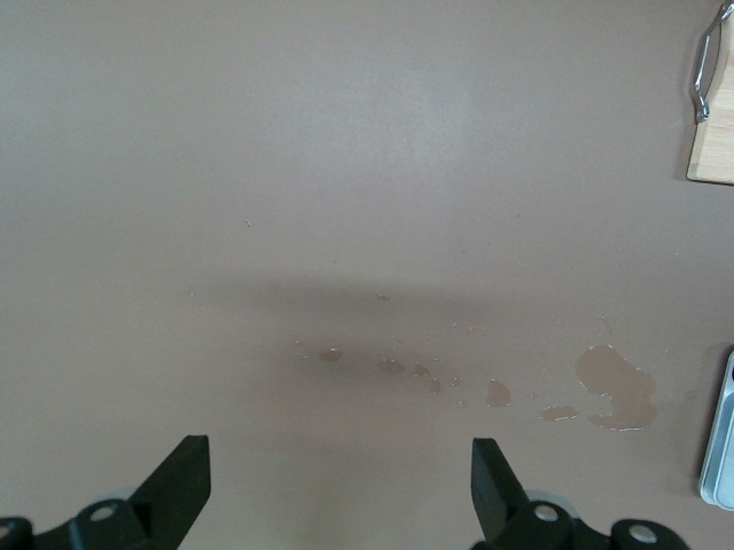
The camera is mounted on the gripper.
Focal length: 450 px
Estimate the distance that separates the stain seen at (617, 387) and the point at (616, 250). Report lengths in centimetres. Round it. 17
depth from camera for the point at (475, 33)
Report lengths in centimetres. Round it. 47
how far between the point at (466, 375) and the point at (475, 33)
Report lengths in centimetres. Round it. 38
